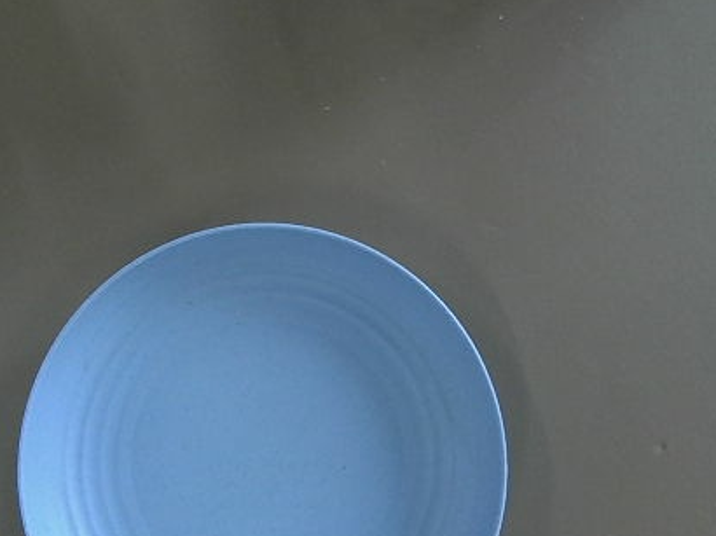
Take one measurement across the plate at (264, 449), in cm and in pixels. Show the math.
Actual span ~ 22.9 cm
Edge pixels: (18, 469), (505, 469)
Span in the image = 505 - 18 = 487 px
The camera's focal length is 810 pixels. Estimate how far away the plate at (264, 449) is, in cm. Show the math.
Depth = focal length * actual span / span in the image = 810 * 22.9 / 487 = 38.1 cm
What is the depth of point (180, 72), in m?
0.422
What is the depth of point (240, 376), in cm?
40.3
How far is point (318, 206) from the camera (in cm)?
41.5
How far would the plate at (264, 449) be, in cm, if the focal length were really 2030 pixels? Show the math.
Depth = focal length * actual span / span in the image = 2030 * 22.9 / 487 = 95.5 cm
